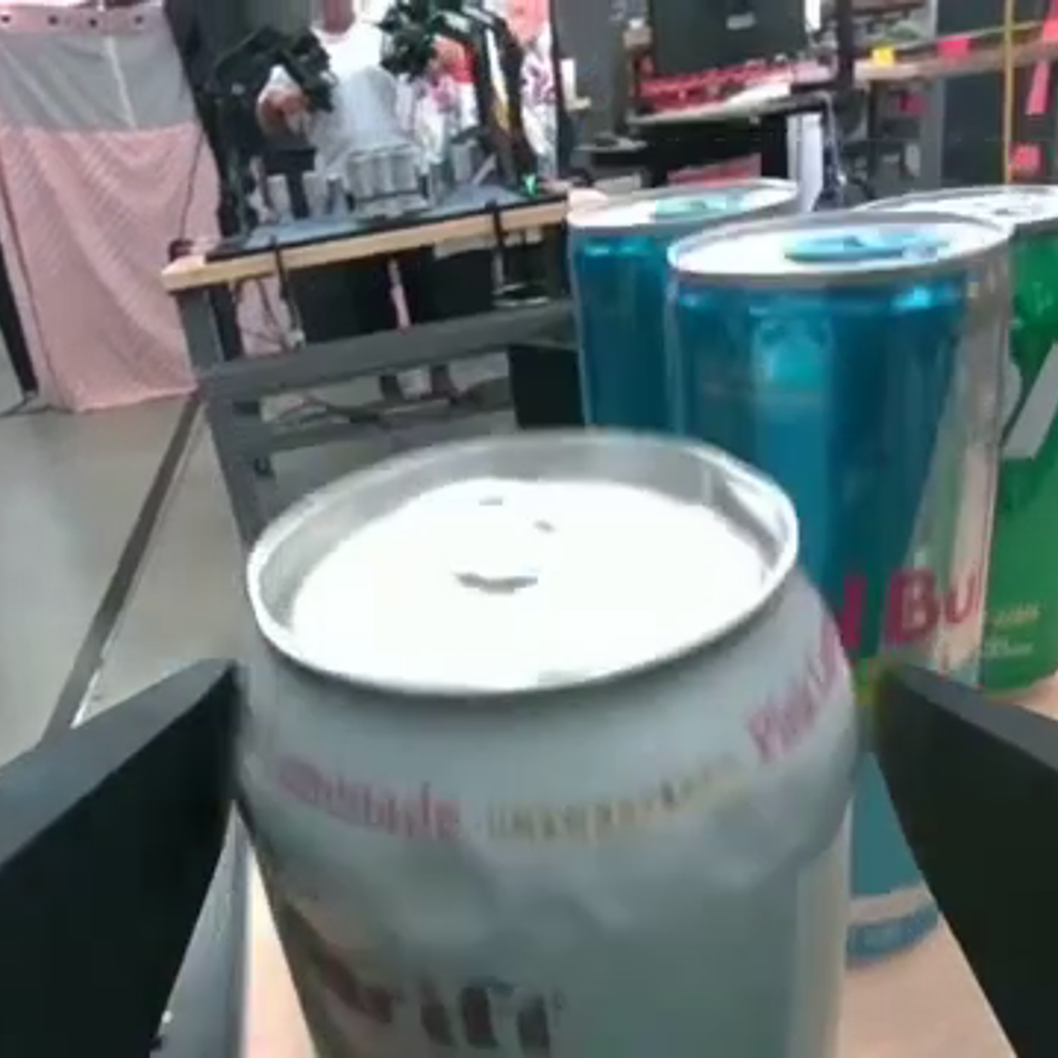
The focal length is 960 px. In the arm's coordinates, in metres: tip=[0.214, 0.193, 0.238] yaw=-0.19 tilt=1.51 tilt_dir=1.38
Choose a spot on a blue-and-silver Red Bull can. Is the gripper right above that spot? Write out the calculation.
Blue-and-silver Red Bull can: at (836, 307)
Going straight down, the gripper lands at: (563, 703)
Gap right in the image ≈ 0.045 m
Gap up in the image ≈ 0.043 m
Image right, in the arm's axes = (cos(yaw), sin(yaw)) = (cos(-0.19), sin(-0.19)) = (0.982, -0.189)
Image up, in the arm's axes = (-sin(yaw), cos(yaw)) = (0.189, 0.982)
Move = gap right · image right + gap up · image up = 0.045 · (0.982, -0.189) + 0.043 · (0.189, 0.982) = (0.052, 0.034) m
Goal = tip + move = (0.214, 0.193) + (0.052, 0.034) = (0.266, 0.227) m
Length of the move = √(0.052² + 0.034²) = 0.062 m
Lined up (within 0.02 m)? 0.062 ≥ 0.02, so no
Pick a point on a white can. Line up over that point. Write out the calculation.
White can: at (556, 739)
Going straight down, the gripper lands at: (563, 703)
Gap right in the image ≈ -0.002 m
Gap up in the image ≈ -0.029 m
Image right, in the arm's axes = (cos(yaw), sin(yaw)) = (cos(-0.19), sin(-0.19)) = (0.982, -0.189)
Image up, in the arm's axes = (-sin(yaw), cos(yaw)) = (0.189, 0.982)
Move = gap right · image right + gap up · image up = -0.002 · (0.982, -0.189) + (-0.029) · (0.189, 0.982) = (-0.007, -0.028) m
Goal = tip + move = (0.214, 0.193) + (-0.007, -0.028) = (0.207, 0.165) m
Length of the move = √((-0.007)² + (-0.028)²) = 0.029 m
Lined up before the move (within 0.02 m)? 0.029 ≥ 0.02, so no
